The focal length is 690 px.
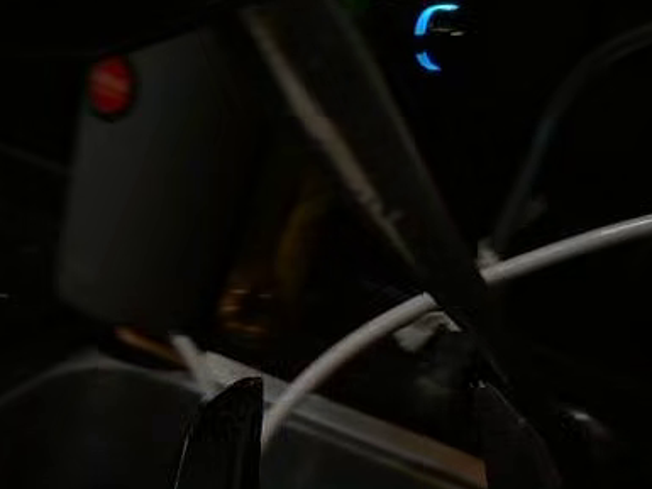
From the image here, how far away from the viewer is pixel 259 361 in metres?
0.50

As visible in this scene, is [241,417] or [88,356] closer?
[241,417]

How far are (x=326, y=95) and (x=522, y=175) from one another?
0.40 m

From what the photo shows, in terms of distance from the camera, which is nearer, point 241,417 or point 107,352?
point 241,417

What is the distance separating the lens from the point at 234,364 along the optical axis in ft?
1.61

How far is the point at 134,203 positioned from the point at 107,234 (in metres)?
0.03

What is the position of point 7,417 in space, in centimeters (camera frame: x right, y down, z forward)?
(-19.2, 10.4, 40.4)

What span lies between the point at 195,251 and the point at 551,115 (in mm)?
253

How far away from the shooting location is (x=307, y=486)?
46.5cm

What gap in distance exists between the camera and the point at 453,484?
450 mm

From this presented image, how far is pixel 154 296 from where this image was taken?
47.2cm

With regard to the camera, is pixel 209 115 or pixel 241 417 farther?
pixel 209 115

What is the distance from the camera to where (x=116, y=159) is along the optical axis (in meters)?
0.44

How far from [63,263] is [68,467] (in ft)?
0.46

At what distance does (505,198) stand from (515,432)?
1.344 ft

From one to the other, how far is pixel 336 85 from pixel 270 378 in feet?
1.34

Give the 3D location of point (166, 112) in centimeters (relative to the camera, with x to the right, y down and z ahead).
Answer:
(-9.7, -8.1, 42.5)

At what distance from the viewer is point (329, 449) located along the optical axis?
0.46m

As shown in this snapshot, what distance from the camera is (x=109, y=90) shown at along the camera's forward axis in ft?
1.40

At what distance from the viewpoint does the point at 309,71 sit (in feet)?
0.30

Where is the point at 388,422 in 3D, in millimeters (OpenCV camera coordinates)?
(44, 124, 476)
